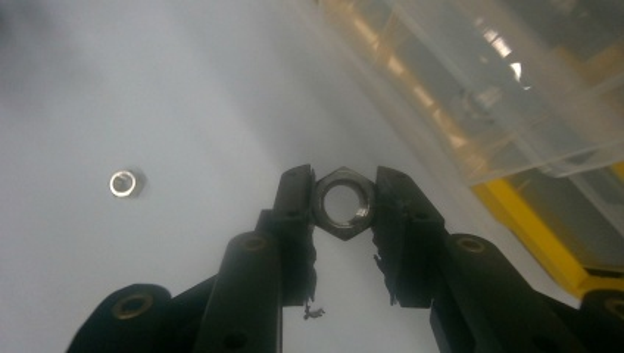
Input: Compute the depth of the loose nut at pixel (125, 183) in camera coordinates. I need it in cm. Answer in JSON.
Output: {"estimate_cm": 26.3}
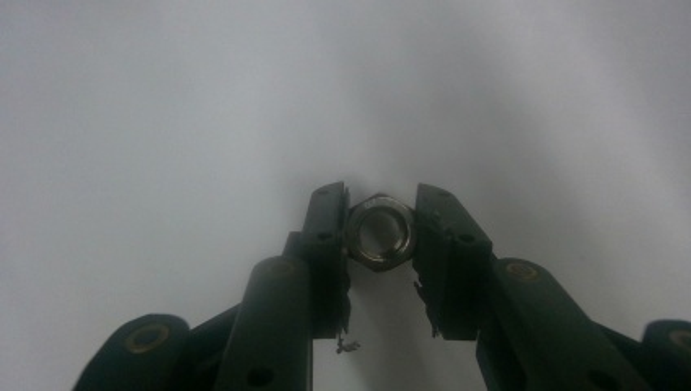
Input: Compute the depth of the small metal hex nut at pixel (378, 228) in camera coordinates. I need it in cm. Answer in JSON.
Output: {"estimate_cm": 9.4}
